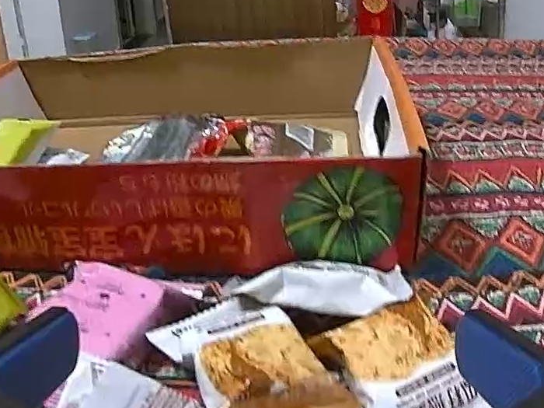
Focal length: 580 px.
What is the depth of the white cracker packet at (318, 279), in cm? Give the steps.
Physical size: about 2.3 cm
Edge pixels: (316, 313), (320, 261)
Apparent size = sqrt((320 - 316)^2 + (313 - 261)^2) = 52 px
Distance from the camera = focal length * physical size / apparent size = 580 * 2.3 / 52 = 25.7 cm
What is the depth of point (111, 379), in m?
0.20
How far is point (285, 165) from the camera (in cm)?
26.4
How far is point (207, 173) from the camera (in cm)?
26.8
